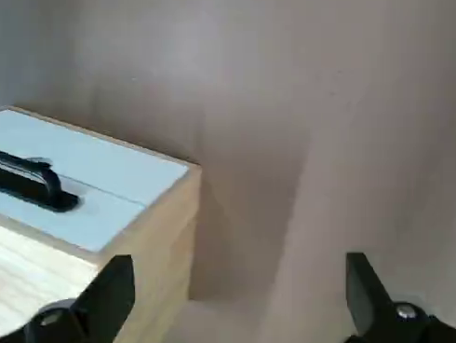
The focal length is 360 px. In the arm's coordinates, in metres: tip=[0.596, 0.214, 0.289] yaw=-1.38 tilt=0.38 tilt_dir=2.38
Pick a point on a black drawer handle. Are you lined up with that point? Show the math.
Black drawer handle: at (45, 193)
Where the gripper would land: (333, 98)
Error right in the image ~ -0.276 m
Error up in the image ~ -0.082 m
Image right, in the arm's axes = (cos(yaw), sin(yaw)) = (cos(-1.38), sin(-1.38)) = (0.190, -0.982)
Image up, in the arm's axes = (-sin(yaw), cos(yaw)) = (0.982, 0.190)
Move = error right * image right + error up * image up = -0.276 * (0.190, -0.982) + (-0.082) * (0.982, 0.190) = (-0.133, 0.255) m
Target = tip + move = (0.596, 0.214) + (-0.133, 0.255) = (0.463, 0.469) m
Length of the move = sqrt((-0.133)**2 + 0.255**2) = 0.288 m
Lined up (within 0.02 m)? 0.288 >= 0.02, so no
